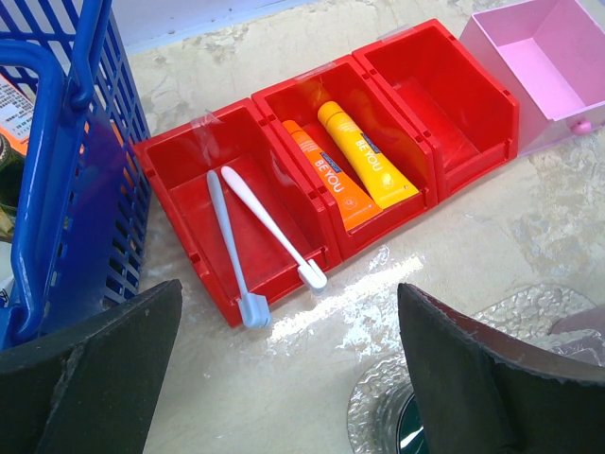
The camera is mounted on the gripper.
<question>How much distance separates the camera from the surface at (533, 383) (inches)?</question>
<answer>Somewhere near 2.4 in.</answer>
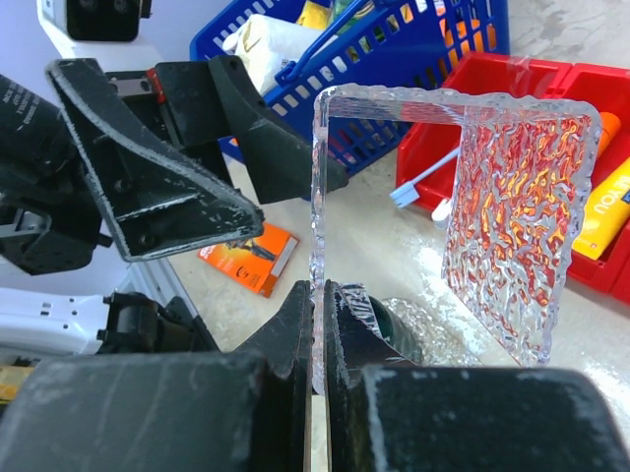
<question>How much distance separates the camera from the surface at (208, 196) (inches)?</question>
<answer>Somewhere near 6.9 in.</answer>
